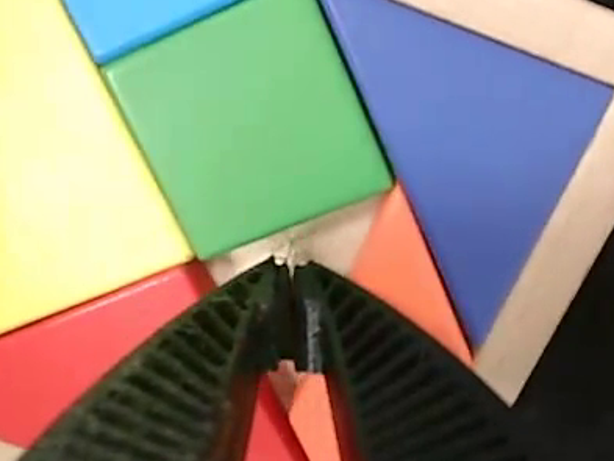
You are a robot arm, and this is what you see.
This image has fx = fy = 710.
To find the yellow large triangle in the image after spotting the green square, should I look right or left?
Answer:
Left.
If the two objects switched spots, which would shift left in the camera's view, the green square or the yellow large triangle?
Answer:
The green square.
